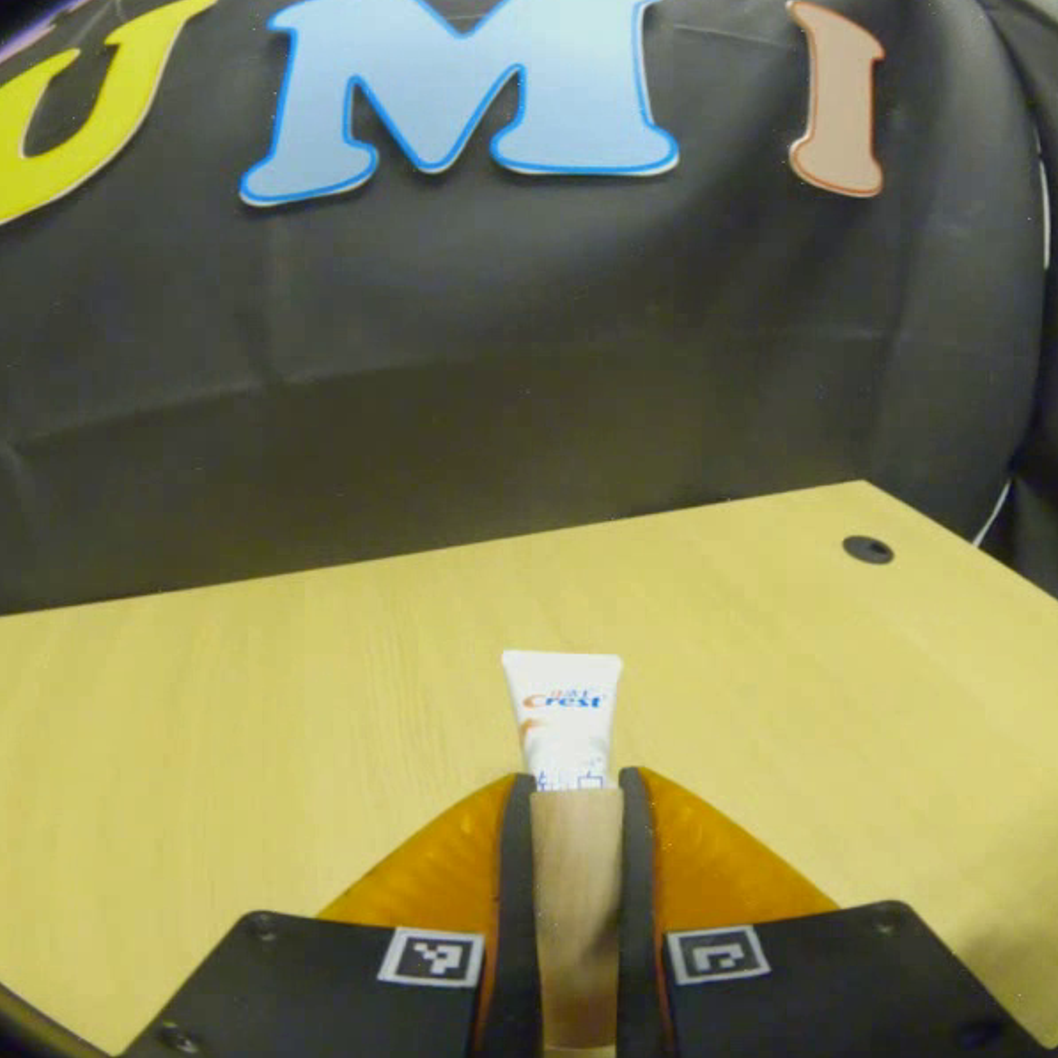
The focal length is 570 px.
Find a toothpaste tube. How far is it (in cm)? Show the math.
Location: (562, 713)
Opposite edges: (517, 720), (612, 724)
Apparent size = √((612 − 517)² + (724 − 720)²) = 95 px
Real size ≈ 2.8 cm
Depth = focal length × real size ÷ apparent size = 570 × 2.8 ÷ 95 = 16.8 cm
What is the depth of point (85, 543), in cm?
44.9
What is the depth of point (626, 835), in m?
0.111
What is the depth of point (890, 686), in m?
0.355
